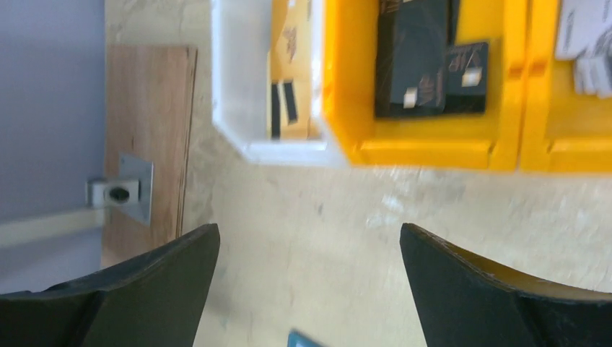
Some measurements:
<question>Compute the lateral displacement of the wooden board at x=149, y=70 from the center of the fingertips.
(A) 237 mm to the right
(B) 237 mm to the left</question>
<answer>B</answer>
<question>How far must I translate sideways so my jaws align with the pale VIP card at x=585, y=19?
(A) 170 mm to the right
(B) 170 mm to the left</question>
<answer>A</answer>
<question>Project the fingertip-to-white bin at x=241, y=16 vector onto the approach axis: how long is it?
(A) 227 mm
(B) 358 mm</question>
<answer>A</answer>
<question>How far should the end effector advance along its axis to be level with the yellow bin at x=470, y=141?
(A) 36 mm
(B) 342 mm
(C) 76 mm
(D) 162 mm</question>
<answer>C</answer>
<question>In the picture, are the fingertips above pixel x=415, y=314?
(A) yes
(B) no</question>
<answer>A</answer>
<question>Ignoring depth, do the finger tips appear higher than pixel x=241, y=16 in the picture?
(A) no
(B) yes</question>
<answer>A</answer>
